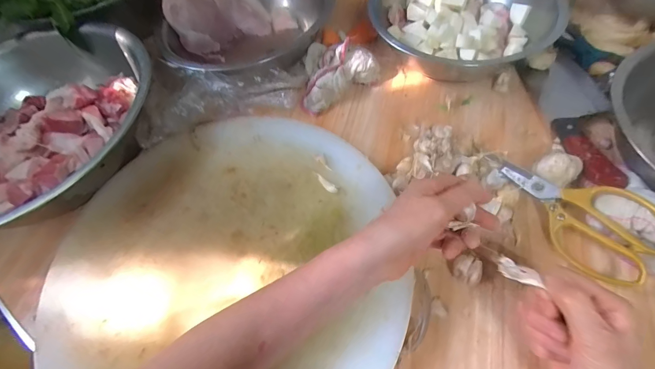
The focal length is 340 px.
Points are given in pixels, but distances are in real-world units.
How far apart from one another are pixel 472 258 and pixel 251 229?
25.1 centimetres

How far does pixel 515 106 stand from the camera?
0.487 metres

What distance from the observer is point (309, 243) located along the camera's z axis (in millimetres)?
393

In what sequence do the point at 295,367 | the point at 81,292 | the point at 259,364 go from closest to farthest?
the point at 259,364 < the point at 295,367 < the point at 81,292

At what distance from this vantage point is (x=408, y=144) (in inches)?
18.74

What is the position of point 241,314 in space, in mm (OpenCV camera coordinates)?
(-73, 111, 288)

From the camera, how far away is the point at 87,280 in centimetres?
38.7

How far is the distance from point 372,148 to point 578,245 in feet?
0.889

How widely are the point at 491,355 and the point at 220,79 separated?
479 millimetres

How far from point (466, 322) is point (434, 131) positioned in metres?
0.245

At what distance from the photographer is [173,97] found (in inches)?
19.81

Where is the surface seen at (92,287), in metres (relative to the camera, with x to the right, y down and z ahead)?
(-0.267, 0.117, 0.383)

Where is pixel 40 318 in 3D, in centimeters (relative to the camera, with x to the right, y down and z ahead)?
(-31.6, 14.7, 37.2)

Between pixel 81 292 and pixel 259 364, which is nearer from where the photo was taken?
pixel 259 364

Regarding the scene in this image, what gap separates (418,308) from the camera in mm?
355

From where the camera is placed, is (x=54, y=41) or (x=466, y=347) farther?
(x=54, y=41)

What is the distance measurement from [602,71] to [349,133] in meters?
0.369

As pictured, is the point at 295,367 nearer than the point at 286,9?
Yes

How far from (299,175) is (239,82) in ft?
0.561

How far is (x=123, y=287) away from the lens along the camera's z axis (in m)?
0.381

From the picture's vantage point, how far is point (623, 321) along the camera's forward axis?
255 millimetres

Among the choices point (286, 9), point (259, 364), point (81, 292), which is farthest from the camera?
point (286, 9)

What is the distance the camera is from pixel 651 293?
353 mm
